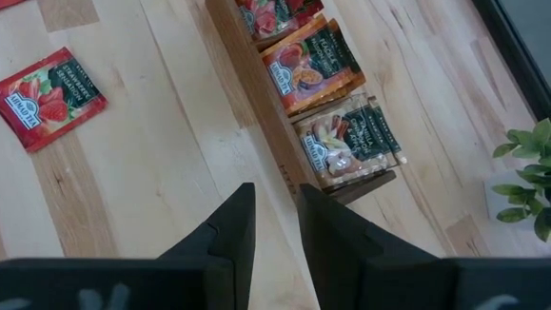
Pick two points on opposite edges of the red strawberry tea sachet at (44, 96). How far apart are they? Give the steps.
Actual span: about 6.5 cm
Opposite edges: (26, 68), (66, 132)
Span in the image = sqrt((66 - 26)^2 + (132 - 68)^2) = 75 px
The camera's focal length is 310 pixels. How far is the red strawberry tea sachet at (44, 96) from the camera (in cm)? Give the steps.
Depth = focal length * actual span / span in the image = 310 * 6.5 / 75 = 26.9 cm
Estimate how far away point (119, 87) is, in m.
0.284
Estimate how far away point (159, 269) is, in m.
0.035
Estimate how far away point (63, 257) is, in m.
0.242
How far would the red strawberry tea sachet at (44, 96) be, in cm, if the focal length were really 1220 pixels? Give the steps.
Depth = focal length * actual span / span in the image = 1220 * 6.5 / 75 = 105.7 cm
